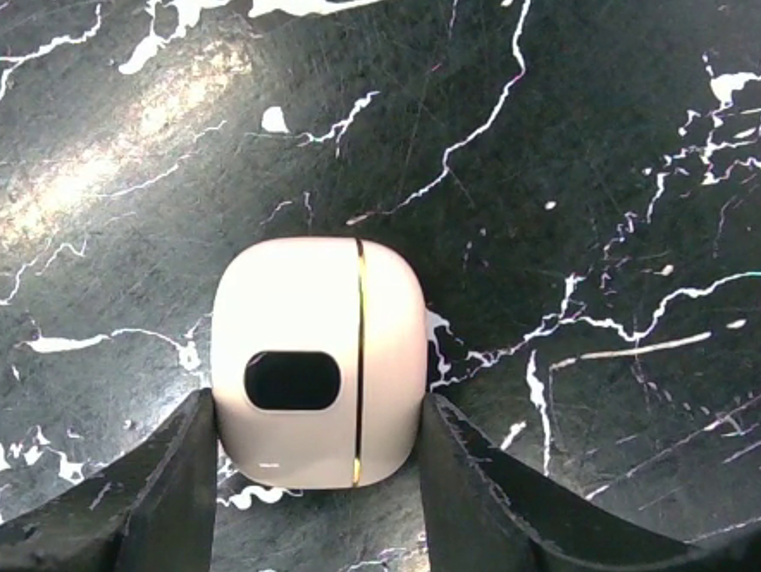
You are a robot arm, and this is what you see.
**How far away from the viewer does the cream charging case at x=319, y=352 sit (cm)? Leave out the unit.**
13.6

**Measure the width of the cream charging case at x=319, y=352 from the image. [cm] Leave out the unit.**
4.4

